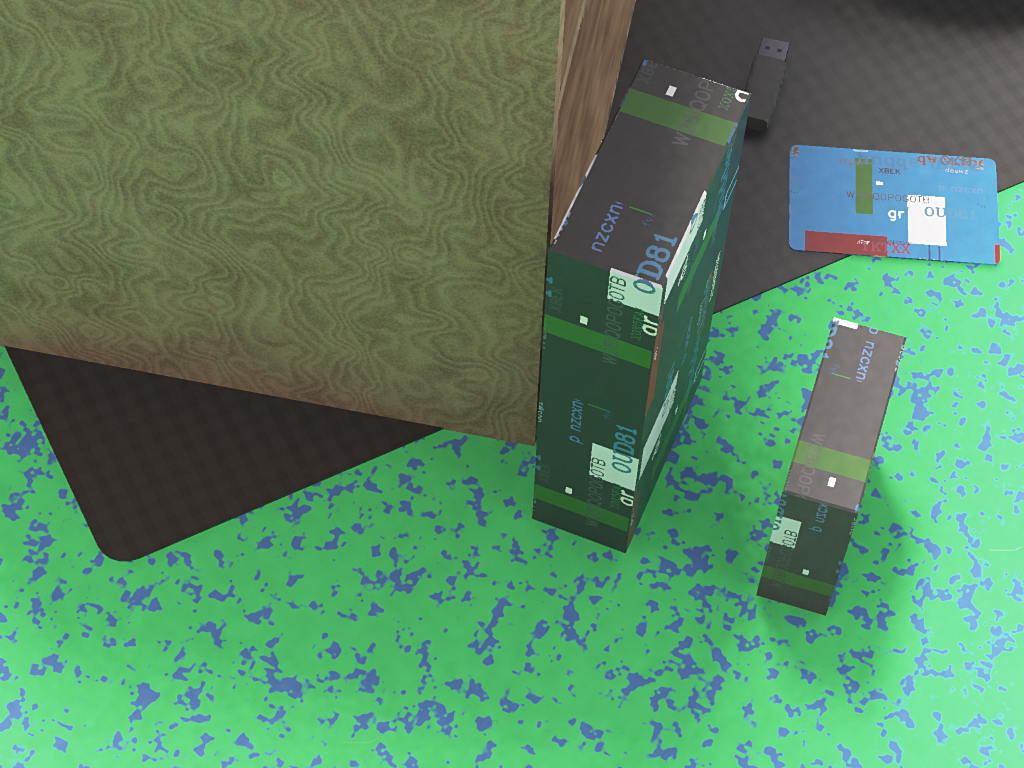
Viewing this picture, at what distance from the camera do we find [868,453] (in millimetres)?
768

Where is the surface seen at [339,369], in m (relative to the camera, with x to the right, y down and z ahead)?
(-0.065, -0.005, 0.841)

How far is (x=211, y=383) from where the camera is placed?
0.869m

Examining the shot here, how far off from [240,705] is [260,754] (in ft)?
0.067

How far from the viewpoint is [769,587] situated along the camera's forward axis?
818mm

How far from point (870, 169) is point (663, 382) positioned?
21.2 cm

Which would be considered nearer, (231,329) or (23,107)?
(23,107)

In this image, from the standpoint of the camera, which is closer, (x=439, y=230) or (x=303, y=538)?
(x=439, y=230)

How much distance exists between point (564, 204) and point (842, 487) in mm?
205

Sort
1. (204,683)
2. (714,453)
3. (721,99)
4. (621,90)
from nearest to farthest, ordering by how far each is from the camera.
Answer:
1. (721,99)
2. (204,683)
3. (714,453)
4. (621,90)

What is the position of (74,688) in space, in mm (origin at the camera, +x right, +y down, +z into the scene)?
(-157, 109, 802)

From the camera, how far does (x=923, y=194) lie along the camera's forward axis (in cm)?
92.5

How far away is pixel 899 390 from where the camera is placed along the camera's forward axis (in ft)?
2.875

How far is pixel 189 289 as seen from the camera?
0.815m

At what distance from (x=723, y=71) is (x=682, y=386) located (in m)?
0.193

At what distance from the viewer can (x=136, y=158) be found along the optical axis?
29.62 inches

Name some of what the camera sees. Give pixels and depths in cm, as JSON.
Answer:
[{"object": "box", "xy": [633, 300], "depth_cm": 69.6}]

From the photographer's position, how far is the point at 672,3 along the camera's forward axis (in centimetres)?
97.8
